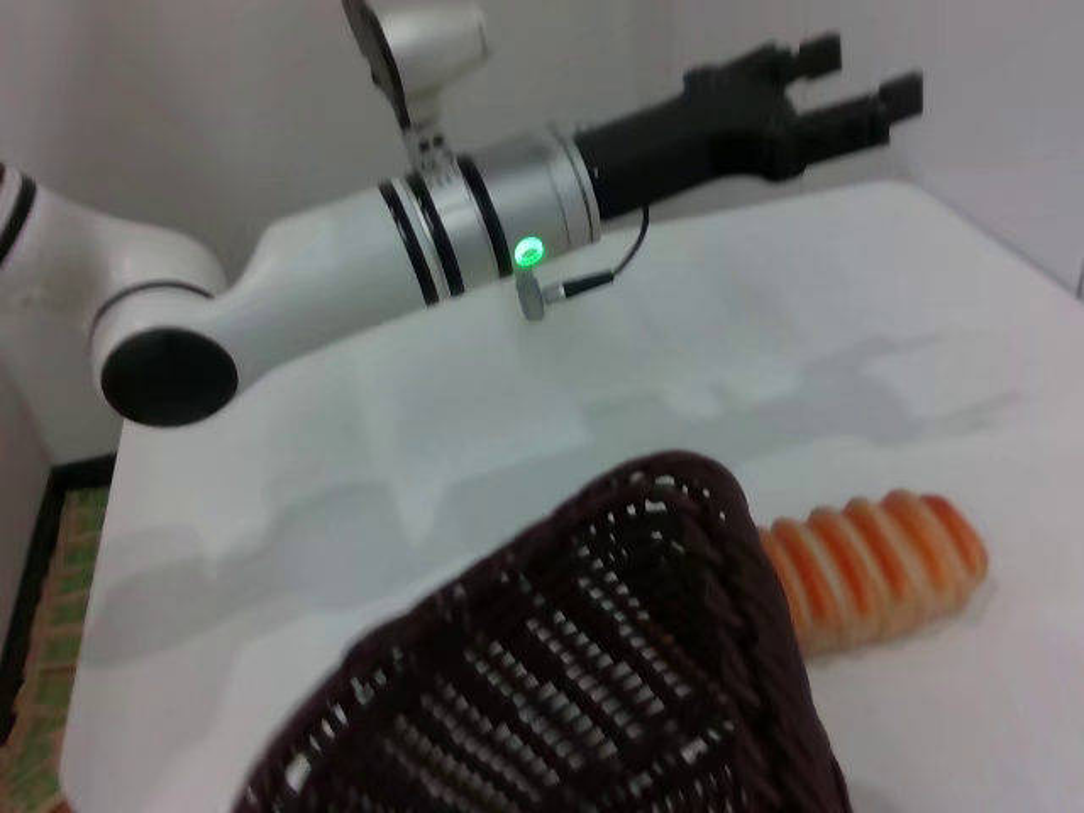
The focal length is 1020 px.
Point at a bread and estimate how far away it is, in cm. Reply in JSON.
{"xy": [868, 571], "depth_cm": 45.2}
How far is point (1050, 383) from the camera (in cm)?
61.7
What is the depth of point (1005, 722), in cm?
44.2
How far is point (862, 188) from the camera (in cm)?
87.4
